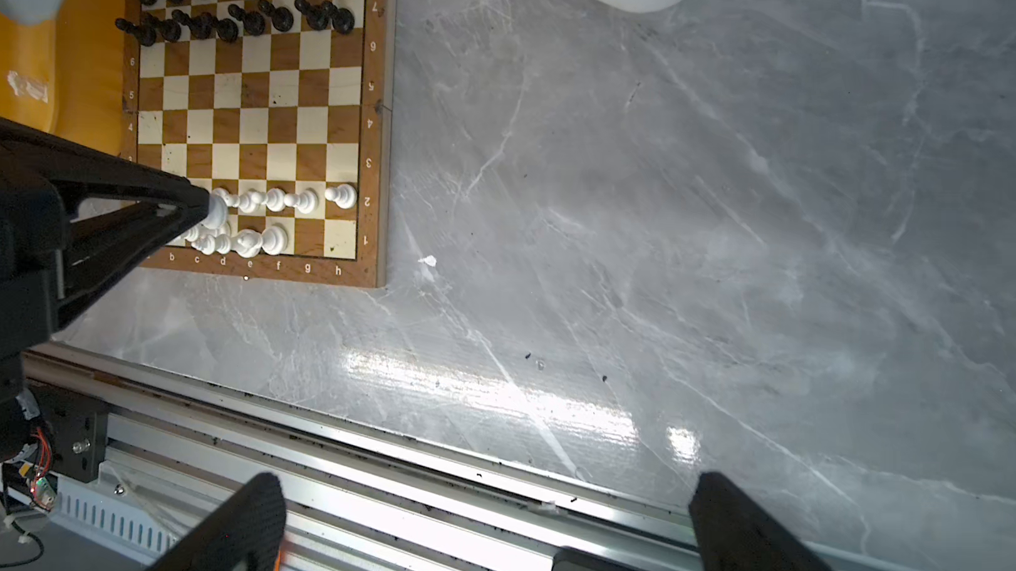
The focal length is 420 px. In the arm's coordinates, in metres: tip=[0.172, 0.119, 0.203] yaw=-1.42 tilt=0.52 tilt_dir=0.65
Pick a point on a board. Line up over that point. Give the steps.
Board: pixel (264, 113)
Where the gripper would land: (561, 330)
Offset right in the image: about -0.216 m
Offset up in the image: about 0.147 m
Image right, in the arm's axes = (cos(yaw), sin(yaw)) = (cos(-1.42), sin(-1.42)) = (0.150, -0.989)
Image up, in the arm's axes = (-sin(yaw), cos(yaw)) = (0.989, 0.150)
Move = offset right * image right + offset up * image up = -0.216 * (0.150, -0.989) + 0.147 * (0.989, 0.150) = (0.113, 0.236) m
New position = tip + move = (0.172, 0.119) + (0.113, 0.236) = (0.285, 0.355) m
Length of the move = sqrt(0.113^2 + 0.236^2) = 0.262 m
Lined up already (within 0.02 m)? 0.262 >= 0.02, so no
